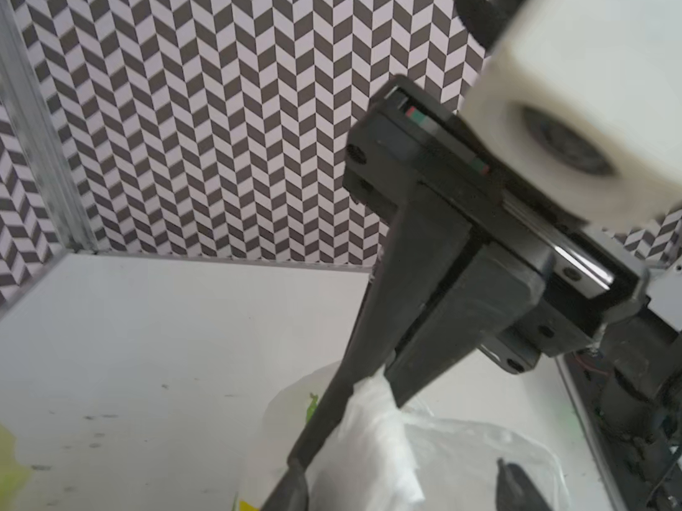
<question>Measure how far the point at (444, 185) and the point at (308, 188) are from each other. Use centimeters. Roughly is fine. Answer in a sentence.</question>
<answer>The straight-line distance between the point at (444, 185) and the point at (308, 188) is 53 centimeters.</answer>
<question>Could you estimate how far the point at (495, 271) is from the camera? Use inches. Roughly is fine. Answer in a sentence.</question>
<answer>The distance between the lens and the point at (495, 271) is 4 inches.</answer>
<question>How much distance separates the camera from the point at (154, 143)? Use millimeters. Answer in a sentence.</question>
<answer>Looking through the camera, the point at (154, 143) is about 620 millimeters away.</answer>
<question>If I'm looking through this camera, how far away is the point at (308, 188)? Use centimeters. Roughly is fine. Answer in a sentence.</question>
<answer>The point at (308, 188) appears at a camera distance of 64 centimeters.</answer>
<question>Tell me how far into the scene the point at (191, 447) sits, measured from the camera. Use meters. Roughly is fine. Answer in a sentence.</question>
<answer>The estimated depth of the point at (191, 447) from the camera is 0.43 meters.</answer>
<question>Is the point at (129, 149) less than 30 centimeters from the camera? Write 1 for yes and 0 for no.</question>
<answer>0</answer>
